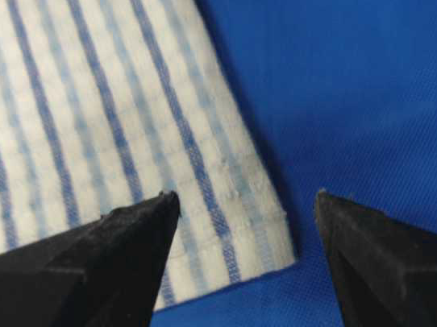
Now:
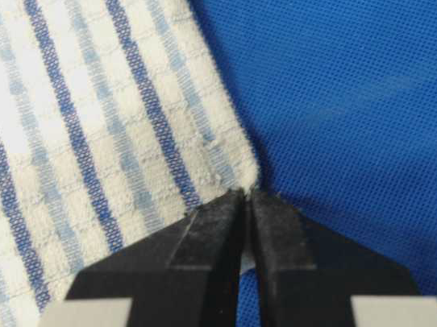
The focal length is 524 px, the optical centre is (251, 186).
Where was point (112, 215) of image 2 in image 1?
hidden
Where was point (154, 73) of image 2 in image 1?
[186, 112]
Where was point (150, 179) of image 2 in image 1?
[183, 196]
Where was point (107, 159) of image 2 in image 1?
[148, 180]
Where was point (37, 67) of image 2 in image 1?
[91, 107]
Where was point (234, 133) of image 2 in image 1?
[252, 159]
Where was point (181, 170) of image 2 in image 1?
[208, 190]
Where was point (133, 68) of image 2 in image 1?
[169, 107]
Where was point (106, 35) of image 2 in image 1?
[148, 82]
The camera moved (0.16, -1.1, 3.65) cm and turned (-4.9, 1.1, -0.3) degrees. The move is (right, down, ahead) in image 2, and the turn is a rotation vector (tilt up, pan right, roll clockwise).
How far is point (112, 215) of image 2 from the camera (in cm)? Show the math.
Same point in image 1: hidden, so can't triangulate
Depth: about 16.5 cm
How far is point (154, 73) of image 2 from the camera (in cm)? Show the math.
Same point in image 1: (186, 112)
Lens distortion: small
Without the rotation = (186, 112) rotated by (4.9, -1.1, 0.3) degrees = (175, 65)
Shift in x = 175 - 154 = 21 px
Pixels from centre = 175 - 251 = -76 px
Depth = (focal length * move right - pixels from centre * move ahead) / shift = (524 * 0.16 - (-76) * 3.65) / 21 = (83.84 - (-277.4)) / 21 = 361.24 / 21 = 17.2 cm
